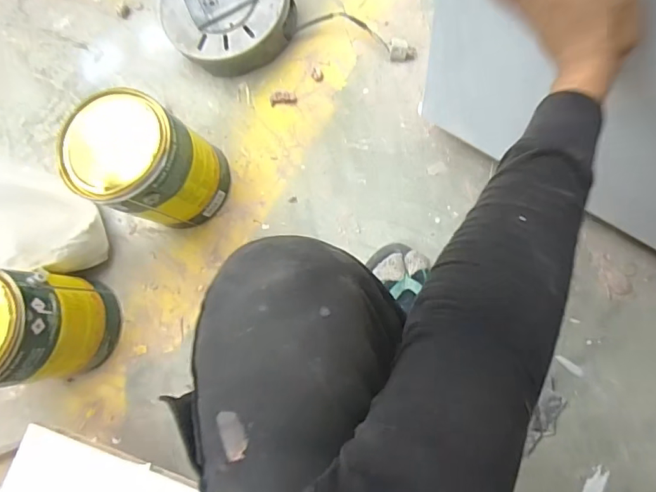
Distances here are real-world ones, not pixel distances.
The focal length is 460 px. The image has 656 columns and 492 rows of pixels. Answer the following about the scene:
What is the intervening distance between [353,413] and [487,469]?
0.080 metres

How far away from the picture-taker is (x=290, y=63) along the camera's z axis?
2.683 feet

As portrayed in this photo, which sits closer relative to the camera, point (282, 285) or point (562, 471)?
point (282, 285)

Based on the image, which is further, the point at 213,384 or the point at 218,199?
the point at 218,199

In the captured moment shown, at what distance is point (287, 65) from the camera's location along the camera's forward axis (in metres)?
0.819

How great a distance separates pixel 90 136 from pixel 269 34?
1.068ft

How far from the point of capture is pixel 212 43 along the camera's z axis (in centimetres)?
78.3

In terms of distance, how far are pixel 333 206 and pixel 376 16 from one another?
356 mm

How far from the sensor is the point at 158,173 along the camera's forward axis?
2.068 ft

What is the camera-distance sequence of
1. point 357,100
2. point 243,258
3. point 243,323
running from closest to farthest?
point 243,323 → point 243,258 → point 357,100

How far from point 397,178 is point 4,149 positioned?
0.735m

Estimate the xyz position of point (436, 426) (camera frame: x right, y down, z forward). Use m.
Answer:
(0.055, 0.090, 0.235)

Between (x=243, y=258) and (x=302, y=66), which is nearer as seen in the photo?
(x=243, y=258)

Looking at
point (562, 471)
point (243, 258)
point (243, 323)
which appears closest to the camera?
point (243, 323)

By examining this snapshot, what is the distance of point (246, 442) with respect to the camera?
27.4cm

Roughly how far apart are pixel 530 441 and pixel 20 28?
1.154 meters

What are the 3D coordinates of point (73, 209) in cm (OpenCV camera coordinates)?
(-40.0, -6.0, 76.7)

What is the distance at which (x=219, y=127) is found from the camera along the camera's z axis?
834 millimetres

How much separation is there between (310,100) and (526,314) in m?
0.601

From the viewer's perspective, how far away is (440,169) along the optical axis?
0.747 meters

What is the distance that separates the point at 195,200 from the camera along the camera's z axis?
2.423 feet

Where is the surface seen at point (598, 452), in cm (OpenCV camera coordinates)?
(38.6, 29.3, 65.1)

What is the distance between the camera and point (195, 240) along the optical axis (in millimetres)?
817
